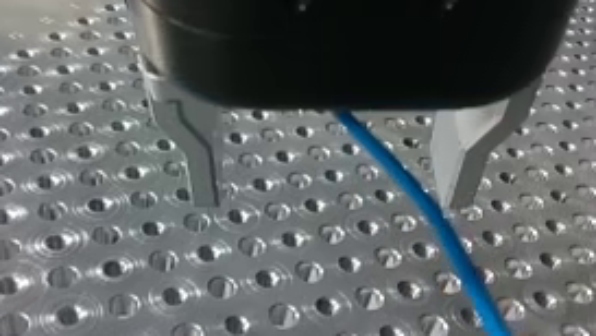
Tell me how far it is between the surface at 472,221 and the surface at 256,243.
A: 30.0 centimetres
B: 8.0 centimetres
C: 58.0 centimetres
D: 15.5 centimetres
B
Which is more close to camera, the surface at 97,132 or the surface at 134,66?
A: the surface at 134,66
B: the surface at 97,132
B
Report the depth value at the surface at 472,221.
A: 12.9 centimetres
B: 23.9 centimetres
B
Give the depth of the surface at 243,306 relative to the camera.
A: 30.8 centimetres
B: 19.0 centimetres
B
What's nearer the camera in this picture, the surface at 247,182 or the surface at 335,324?
A: the surface at 335,324
B: the surface at 247,182
A
Between the surface at 134,66 and the surface at 247,182, what's the distance?
A: 4.8 centimetres
B: 2.6 centimetres
C: 1.4 centimetres
D: 8.8 centimetres
D
depth from camera for the surface at 256,243
A: 21.3 centimetres
B: 10.0 centimetres
A
